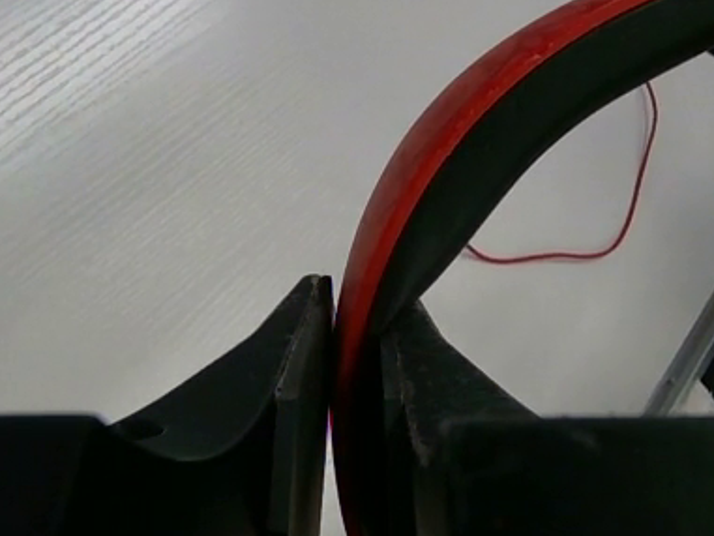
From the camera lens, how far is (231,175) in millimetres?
390

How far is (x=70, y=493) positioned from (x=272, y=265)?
14.24 inches

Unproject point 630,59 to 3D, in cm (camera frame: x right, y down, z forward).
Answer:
(4.3, -3.3, 11.1)

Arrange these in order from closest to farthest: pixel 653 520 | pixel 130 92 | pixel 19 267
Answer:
pixel 653 520 < pixel 19 267 < pixel 130 92

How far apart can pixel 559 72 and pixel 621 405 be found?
45.1 centimetres

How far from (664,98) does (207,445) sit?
57.4cm

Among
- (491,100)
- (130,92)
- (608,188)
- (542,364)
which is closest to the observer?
(491,100)

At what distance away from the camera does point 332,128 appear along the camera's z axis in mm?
420

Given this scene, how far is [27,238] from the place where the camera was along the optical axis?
0.341 meters

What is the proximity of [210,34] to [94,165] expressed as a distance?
3.77 inches

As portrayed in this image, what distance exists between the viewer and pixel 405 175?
113 millimetres

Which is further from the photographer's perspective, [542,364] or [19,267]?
[542,364]

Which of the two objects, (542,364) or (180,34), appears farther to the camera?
(542,364)

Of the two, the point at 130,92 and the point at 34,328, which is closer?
the point at 34,328

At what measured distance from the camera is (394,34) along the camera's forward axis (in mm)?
445

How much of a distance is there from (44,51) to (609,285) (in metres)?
0.388

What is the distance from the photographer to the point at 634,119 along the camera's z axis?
0.543 m

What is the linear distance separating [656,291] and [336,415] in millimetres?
480

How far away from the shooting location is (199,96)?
1.261ft

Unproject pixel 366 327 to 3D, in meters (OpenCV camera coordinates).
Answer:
(0.001, 0.009, 0.114)

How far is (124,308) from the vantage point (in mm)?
360

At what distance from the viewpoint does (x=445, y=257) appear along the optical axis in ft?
0.387

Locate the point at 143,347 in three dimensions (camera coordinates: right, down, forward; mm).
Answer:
(-104, 38, 363)
